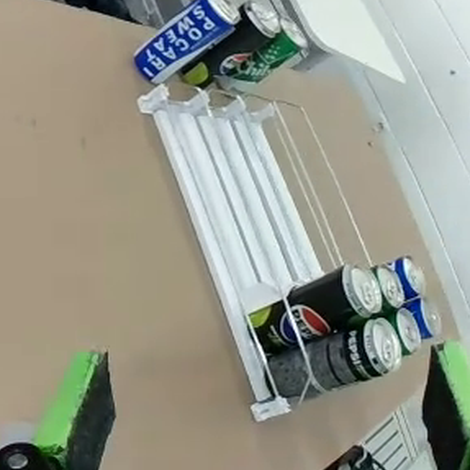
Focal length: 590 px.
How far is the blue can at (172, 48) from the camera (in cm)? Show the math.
Actual size ≈ 13.6 cm
Opposite edges: (141, 75), (228, 2)
Size in the image = √((228 − 141)² + (75 − 2)²) = 114 px
Distance from the camera = focal length × actual size / size in the image = 590 × 13.6 / 114 = 70.4 cm
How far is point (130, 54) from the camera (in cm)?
70.9
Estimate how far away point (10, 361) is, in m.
0.421
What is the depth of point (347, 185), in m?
0.968
